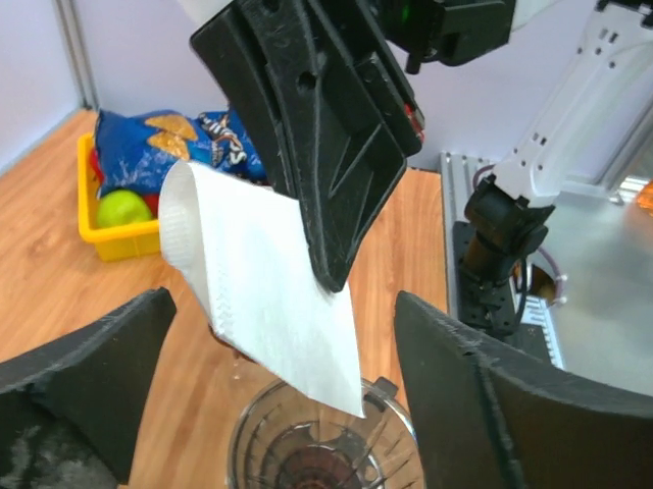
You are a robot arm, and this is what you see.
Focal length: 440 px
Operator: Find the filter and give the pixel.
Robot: (259, 295)
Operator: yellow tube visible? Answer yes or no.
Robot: no
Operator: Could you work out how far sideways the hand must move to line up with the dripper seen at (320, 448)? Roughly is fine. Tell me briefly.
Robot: It comes to 0.03 metres right.
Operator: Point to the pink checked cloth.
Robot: No pink checked cloth in view, so I can't say.
